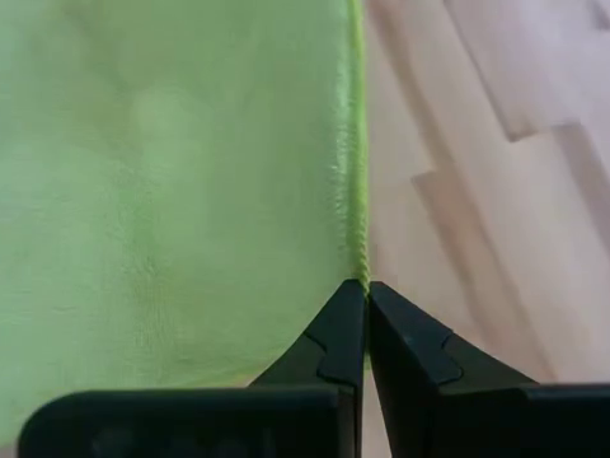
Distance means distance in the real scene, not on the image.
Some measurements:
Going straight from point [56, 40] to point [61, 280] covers 13.1 centimetres.
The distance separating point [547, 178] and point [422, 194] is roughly 6.9 centimetres.
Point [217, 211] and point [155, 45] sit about 9.9 centimetres from each other.
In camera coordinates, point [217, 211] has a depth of 21.3 centimetres.
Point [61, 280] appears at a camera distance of 21.4 centimetres.
